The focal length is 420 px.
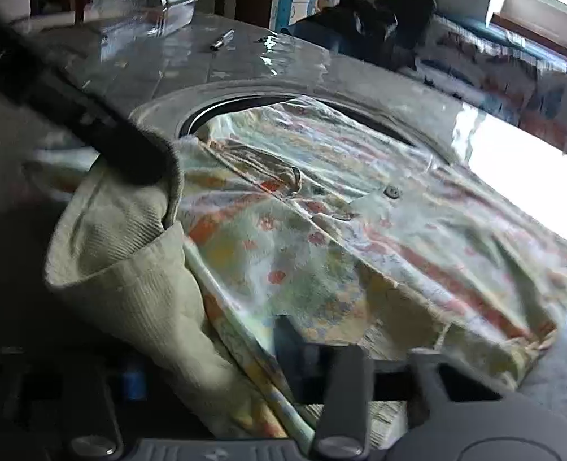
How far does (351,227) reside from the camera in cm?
26.9

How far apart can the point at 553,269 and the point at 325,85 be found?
358 mm

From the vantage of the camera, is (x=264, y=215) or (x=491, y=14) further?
(x=491, y=14)

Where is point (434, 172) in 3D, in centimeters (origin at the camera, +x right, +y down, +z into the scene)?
(14.0, -5.2, 36.9)

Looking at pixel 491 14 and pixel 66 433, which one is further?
pixel 491 14

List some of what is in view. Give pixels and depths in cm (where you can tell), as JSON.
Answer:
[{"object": "pen", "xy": [222, 39], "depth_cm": 60.0}, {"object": "lifted cloth", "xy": [262, 402]}, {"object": "clear box", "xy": [148, 12]}]

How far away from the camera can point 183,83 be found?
45.0 cm

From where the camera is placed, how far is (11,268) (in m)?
0.198

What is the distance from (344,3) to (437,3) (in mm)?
626

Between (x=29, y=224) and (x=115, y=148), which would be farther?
(x=29, y=224)

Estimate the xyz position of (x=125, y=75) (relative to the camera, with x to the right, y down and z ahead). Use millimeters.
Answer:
(-182, -184, 447)

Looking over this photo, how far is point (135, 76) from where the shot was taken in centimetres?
44.9

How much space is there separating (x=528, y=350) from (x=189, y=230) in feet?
0.654

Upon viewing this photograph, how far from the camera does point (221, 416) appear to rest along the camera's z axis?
13.7 centimetres

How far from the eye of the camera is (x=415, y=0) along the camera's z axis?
172.5cm

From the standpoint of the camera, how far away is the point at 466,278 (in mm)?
250

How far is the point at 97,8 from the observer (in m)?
0.567

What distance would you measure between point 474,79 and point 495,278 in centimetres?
174.0
